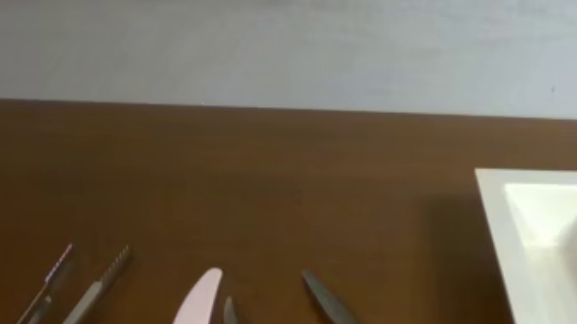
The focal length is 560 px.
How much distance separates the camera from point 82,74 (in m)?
0.67

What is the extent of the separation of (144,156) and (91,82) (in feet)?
0.56

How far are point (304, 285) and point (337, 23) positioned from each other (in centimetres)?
31.2

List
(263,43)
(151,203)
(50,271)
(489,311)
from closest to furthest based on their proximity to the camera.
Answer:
(489,311) < (50,271) < (151,203) < (263,43)

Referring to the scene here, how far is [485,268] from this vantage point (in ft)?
1.21

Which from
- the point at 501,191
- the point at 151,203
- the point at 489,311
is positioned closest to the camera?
the point at 489,311

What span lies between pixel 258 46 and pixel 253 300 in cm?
32.8

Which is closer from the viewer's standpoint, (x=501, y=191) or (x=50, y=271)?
(x=501, y=191)

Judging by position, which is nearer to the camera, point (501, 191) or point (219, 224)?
point (501, 191)

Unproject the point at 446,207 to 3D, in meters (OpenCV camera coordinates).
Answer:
(0.129, 0.037, 0.440)

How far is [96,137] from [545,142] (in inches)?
17.90

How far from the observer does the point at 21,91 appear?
2.280 feet

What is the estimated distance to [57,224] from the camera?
0.46 meters

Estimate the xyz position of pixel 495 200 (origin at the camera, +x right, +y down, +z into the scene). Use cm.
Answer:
(14.1, 2.6, 36.1)

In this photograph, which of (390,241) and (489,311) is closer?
(489,311)

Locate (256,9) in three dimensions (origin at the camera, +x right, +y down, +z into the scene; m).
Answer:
(-0.030, -0.158, 0.593)

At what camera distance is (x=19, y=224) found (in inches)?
18.08

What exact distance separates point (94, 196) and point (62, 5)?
255mm

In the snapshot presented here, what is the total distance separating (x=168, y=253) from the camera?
413 mm

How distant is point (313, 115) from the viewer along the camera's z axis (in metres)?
0.62

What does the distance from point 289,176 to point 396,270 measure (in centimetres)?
15.9

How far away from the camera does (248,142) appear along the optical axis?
0.57 meters

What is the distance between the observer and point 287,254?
40.1 cm
